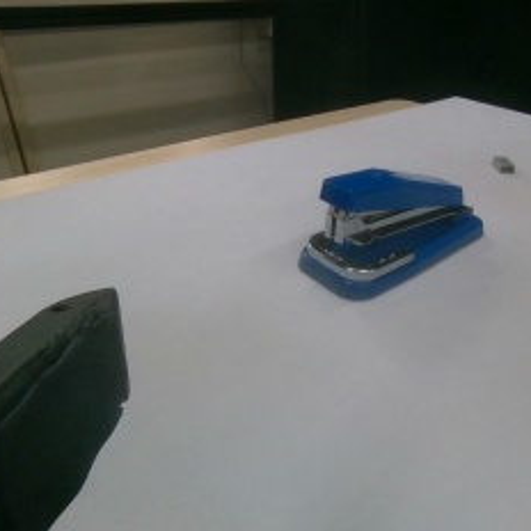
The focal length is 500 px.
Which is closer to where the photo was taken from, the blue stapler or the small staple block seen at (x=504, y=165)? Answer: blue stapler
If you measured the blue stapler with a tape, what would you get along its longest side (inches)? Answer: 4.2
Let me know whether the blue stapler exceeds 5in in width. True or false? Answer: False.
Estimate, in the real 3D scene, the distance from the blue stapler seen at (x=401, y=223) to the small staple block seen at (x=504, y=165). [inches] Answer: 8.2
